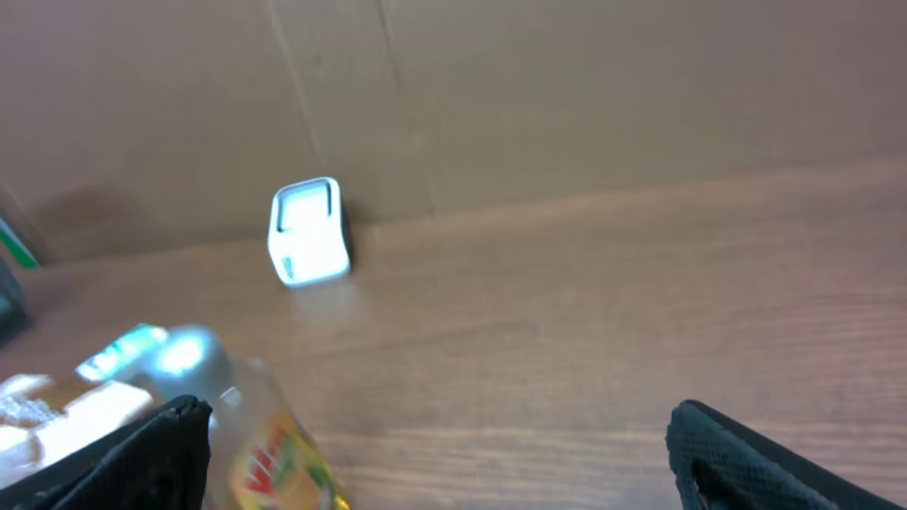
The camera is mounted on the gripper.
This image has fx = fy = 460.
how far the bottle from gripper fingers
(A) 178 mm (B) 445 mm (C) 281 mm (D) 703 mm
A
